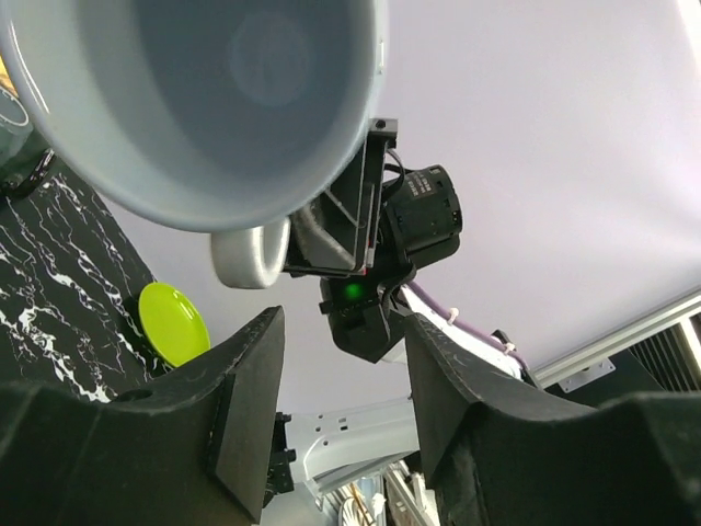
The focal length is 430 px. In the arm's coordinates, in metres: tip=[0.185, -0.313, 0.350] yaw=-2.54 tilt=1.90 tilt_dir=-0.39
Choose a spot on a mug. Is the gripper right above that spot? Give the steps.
Mug: pixel (213, 114)
Spot straight below the gripper: left of the image
Error right in the image ≈ -0.079 m (as if seen from straight overhead; perspective puts the point's pixel right of the landing spot)
Error up in the image ≈ -0.006 m
Image right, in the arm's axes = (cos(yaw), sin(yaw)) = (cos(-2.54), sin(-2.54)) = (-0.824, -0.566)
Image up, in the arm's axes = (-sin(yaw), cos(yaw)) = (0.566, -0.824)
Move = error right × image right + error up × image up = -0.079 × (-0.824, -0.566) + (-0.006) × (0.566, -0.824) = (0.062, 0.050) m
Goal = tip + move = (0.185, -0.313) + (0.062, 0.050) = (0.247, -0.263) m
Length of the move = √(0.062² + 0.050²) = 0.080 m
Lined up (within 0.02 m)? 0.080 ≥ 0.02, so no
